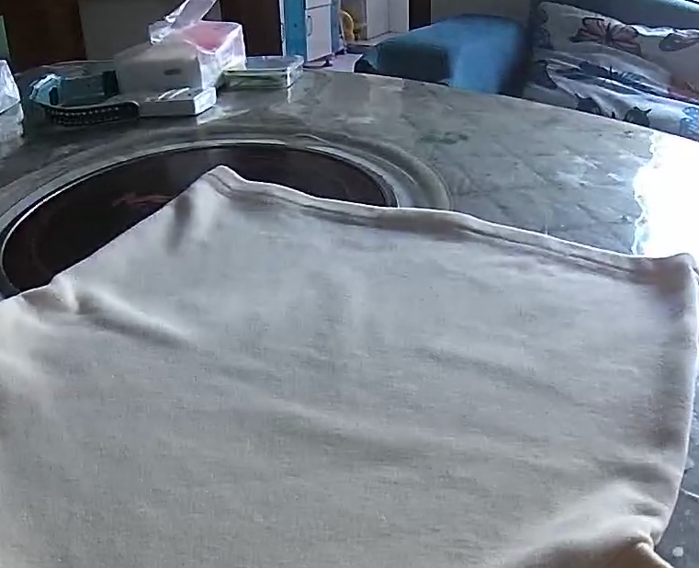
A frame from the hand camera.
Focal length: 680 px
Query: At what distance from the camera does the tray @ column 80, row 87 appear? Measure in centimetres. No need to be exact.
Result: Around 62 centimeters.
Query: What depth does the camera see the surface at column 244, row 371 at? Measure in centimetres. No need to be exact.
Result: Approximately 25 centimeters.
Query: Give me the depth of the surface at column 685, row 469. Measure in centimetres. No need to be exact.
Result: That's 21 centimeters.
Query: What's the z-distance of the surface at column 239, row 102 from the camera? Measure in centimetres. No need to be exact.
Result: The depth is 60 centimeters.
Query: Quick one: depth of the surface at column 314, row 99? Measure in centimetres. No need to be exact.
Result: 60 centimeters from the camera.
